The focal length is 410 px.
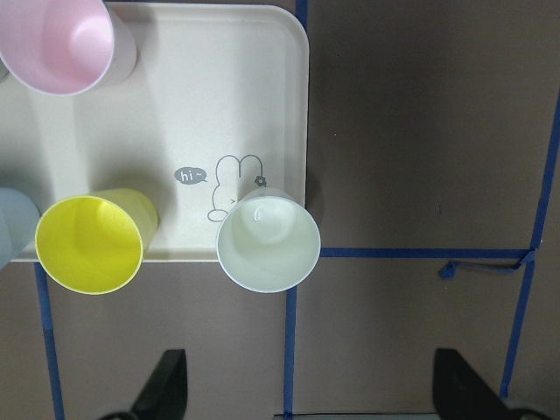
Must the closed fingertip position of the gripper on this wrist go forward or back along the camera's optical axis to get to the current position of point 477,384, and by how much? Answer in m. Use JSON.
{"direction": "back", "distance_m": 0.041}

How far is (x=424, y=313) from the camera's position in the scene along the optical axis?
16.36 inches

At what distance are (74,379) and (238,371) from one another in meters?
0.169

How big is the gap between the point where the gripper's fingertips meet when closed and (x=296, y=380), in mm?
295

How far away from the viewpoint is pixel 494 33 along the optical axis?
34.8 centimetres

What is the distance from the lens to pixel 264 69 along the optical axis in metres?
0.345

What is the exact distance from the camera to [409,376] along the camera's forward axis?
434mm

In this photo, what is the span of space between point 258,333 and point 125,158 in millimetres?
213

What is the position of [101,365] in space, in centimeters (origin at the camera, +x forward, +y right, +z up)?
(41.5, -18.4, -15.7)

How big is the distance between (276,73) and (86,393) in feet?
1.231

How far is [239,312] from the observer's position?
0.406 meters

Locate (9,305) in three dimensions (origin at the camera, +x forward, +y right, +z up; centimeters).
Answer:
(39.3, -26.5, -9.1)

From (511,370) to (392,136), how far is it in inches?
11.45

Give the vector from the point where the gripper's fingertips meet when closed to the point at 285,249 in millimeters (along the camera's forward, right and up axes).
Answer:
(202, -9, 23)

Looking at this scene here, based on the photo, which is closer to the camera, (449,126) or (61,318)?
(449,126)

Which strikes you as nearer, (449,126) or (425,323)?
(449,126)

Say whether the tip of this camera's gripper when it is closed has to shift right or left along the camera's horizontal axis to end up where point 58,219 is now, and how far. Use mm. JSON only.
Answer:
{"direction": "left", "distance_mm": 182}

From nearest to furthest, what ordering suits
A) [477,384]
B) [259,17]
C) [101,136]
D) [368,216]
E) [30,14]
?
1. [477,384]
2. [30,14]
3. [259,17]
4. [101,136]
5. [368,216]

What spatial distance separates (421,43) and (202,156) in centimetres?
21.3

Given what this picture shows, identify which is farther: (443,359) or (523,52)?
(523,52)

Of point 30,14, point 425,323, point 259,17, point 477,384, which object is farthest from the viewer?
point 425,323

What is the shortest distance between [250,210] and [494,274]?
25.3 cm

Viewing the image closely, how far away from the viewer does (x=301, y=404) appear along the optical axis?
1.438 ft

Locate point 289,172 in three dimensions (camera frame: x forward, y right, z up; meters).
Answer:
(0.369, 0.006, 0.036)

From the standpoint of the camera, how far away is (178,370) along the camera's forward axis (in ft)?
0.438

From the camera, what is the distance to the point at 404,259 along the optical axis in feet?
1.310

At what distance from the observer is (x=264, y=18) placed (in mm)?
333
